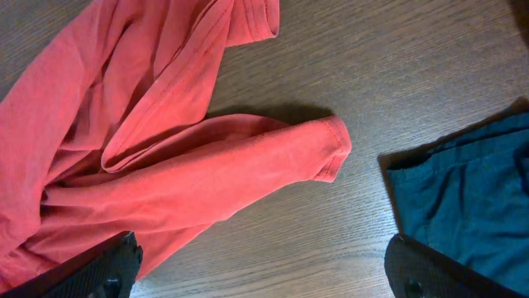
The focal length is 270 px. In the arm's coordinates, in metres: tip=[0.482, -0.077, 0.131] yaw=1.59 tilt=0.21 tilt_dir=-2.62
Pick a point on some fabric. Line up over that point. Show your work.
Fabric: pixel (118, 165)
Where the gripper would land: (277, 158)
Gap right in the image ≈ -0.134 m
Gap up in the image ≈ -0.012 m
Image right, in the arm's axes = (cos(yaw), sin(yaw)) = (cos(1.59), sin(1.59)) = (-0.019, 1.000)
Image up, in the arm's axes = (-sin(yaw), cos(yaw)) = (-1.000, -0.019)
Move = gap right · image right + gap up · image up = -0.134 · (-0.019, 1.000) + (-0.012) · (-1.000, -0.019) = (0.015, -0.134) m
New position = tip + move = (0.482, -0.077) + (0.015, -0.134) = (0.497, -0.211) m
Length of the move = √(0.015² + (-0.134)²) = 0.135 m
Lined up before the move (within 0.02 m)? 0.135 ≥ 0.02, so no
